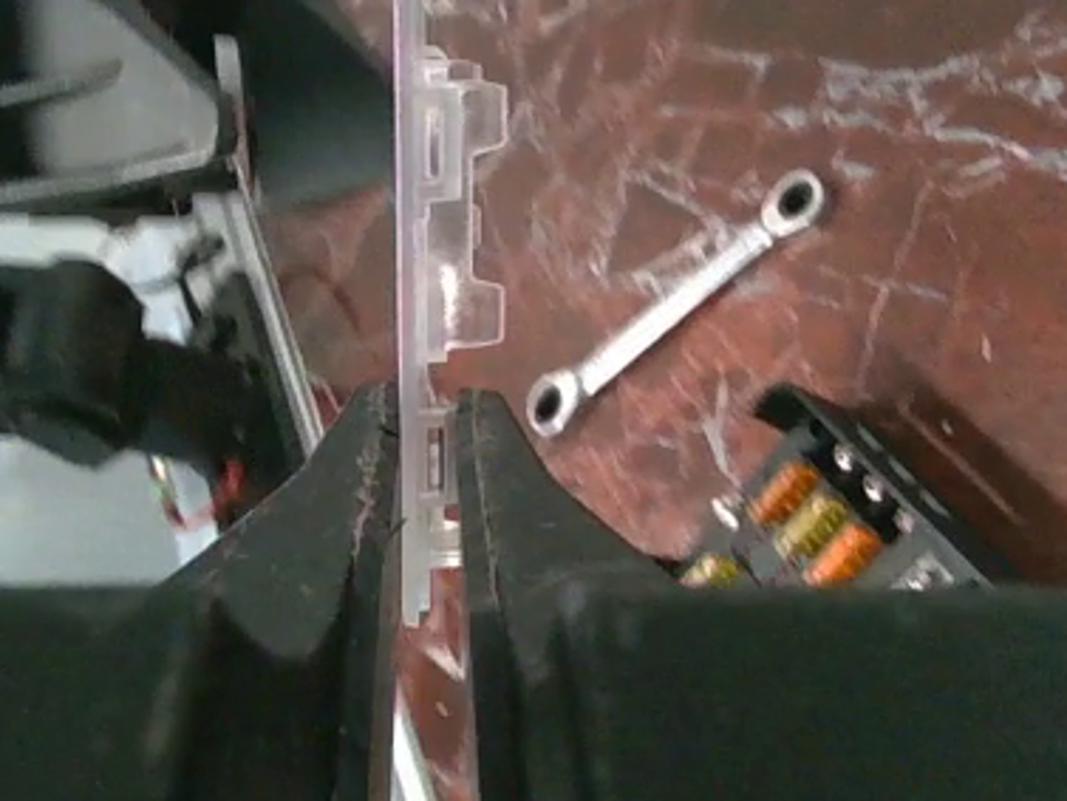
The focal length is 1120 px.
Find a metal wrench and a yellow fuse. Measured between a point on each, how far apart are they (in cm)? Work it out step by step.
Metal wrench: at (796, 202), depth ≈ 35.3 cm
Yellow fuse: at (816, 522), depth ≈ 28.1 cm
Difference across the image ≈ 8.7 cm
Depth difference = 35.3 - 28.1 = 7.2 cm
Straight-line distance = sqrt(difference across the image^2 + depth difference^2) = sqrt(8.7^2 + 7.2^2) = 11.3 cm
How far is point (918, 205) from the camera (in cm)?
32.0
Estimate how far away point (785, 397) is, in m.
0.304
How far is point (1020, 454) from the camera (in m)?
0.275
